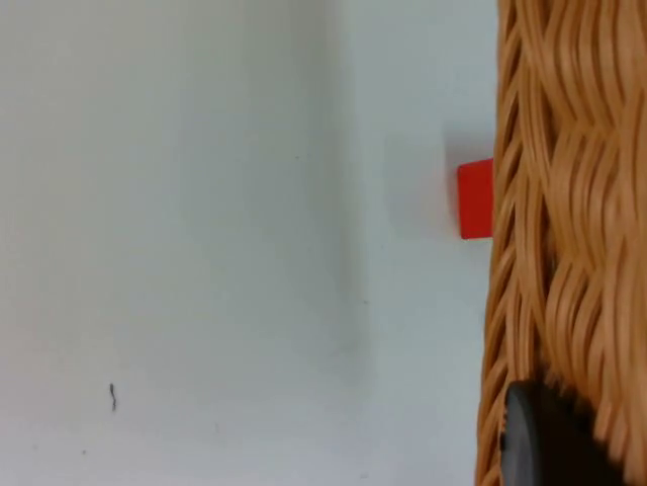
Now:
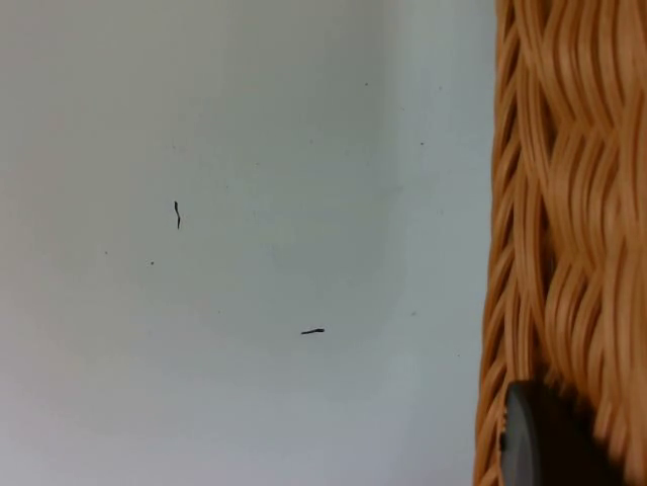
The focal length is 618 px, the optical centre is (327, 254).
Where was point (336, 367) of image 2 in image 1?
out of view
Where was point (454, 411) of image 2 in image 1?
out of view
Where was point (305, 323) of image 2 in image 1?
out of view
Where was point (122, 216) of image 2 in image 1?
[54, 405]
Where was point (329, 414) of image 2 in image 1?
out of view
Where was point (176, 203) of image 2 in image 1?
[113, 385]
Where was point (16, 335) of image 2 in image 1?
out of view
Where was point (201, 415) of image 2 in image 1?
out of view
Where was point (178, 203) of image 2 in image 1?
[116, 385]
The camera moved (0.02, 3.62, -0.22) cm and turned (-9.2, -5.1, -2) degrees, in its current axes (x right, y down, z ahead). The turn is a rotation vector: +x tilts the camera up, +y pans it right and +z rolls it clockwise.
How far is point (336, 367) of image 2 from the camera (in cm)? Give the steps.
In image 1: out of view, so can't triangulate
Depth by eye: about 36.5 cm
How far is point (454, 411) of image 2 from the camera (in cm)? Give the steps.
In image 1: out of view, so can't triangulate
Depth by eye: about 40.8 cm
